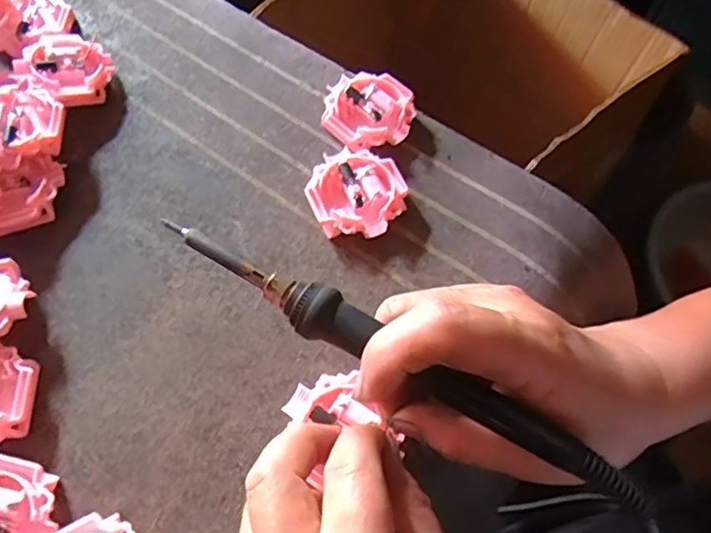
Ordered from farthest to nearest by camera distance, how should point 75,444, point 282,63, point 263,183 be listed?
point 282,63 > point 263,183 > point 75,444

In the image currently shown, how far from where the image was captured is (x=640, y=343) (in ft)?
0.88

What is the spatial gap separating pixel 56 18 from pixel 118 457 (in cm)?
29.3

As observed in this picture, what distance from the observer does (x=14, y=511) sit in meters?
0.24

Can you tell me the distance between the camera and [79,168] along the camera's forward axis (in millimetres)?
335

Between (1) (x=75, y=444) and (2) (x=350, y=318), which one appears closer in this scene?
(2) (x=350, y=318)

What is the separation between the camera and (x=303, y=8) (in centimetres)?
72.0

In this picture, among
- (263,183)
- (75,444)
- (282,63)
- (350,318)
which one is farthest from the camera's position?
(282,63)

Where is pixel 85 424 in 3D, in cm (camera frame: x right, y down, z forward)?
(-12.8, 7.5, 27.0)

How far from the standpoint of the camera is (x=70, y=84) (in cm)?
34.5

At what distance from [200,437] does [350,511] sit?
0.330 ft

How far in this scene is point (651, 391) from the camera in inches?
9.69

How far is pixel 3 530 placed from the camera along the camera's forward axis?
23.8 cm

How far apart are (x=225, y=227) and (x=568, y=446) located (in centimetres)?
20.2

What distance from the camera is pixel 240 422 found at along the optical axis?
274 mm

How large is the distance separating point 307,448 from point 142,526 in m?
0.09

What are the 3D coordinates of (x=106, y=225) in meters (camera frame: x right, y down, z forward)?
(-0.139, -0.023, 0.317)

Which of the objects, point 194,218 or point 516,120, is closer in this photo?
point 194,218

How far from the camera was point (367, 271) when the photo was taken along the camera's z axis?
0.31 m

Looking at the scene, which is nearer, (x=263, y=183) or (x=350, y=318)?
(x=350, y=318)

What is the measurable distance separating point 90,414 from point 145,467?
3.8 centimetres

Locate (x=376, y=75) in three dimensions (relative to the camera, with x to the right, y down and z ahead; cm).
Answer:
(1.3, -11.6, 35.1)

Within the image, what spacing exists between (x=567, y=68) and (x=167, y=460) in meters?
0.69
